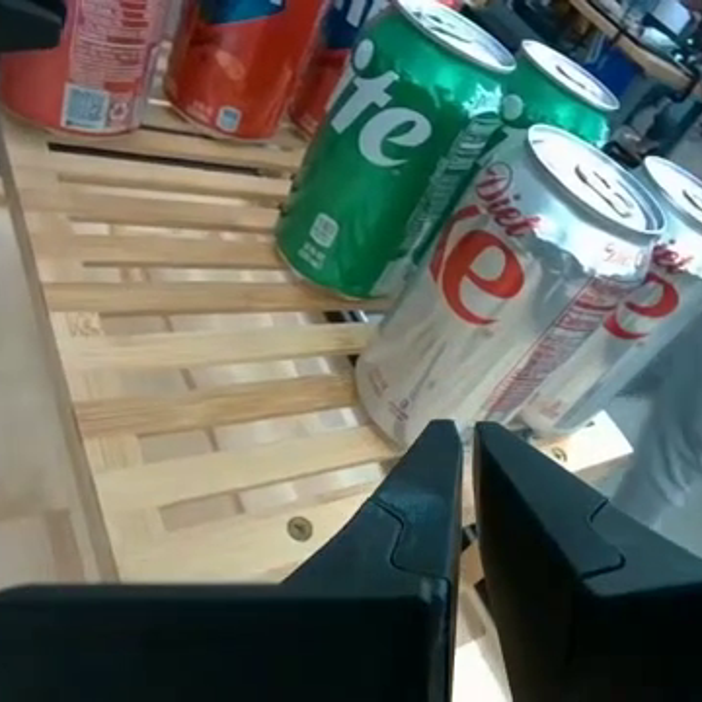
1. Split the photo with one vertical cut so the green can seen at <416, 90> and the Diet Coke can seen at <554, 223> land in different parts: is the green can seen at <416, 90> in the left or right part?
left
2. Which direction, right or left as seen in the image, should the green can seen at <416, 90> be nudged to get it farther from the Diet Coke can seen at <554, 223>?
left
3. Cropping away the half of the image without the red can seen at <75, 86>, which half would be kept, right or left?
left
4. If the true camera distance of the red can seen at <75, 86> were mistakenly recorded as the distance of the Diet Coke can seen at <554, 223>, would the recorded value for the Diet Coke can seen at <554, 223> be too low or too high?
too high
5. A robot ignoring depth compares the image sizes of the Diet Coke can seen at <554, 223> and the red can seen at <75, 86>. Would it underestimate or overestimate the true size of the Diet Coke can seen at <554, 223> relative to the red can seen at <75, 86>?
overestimate
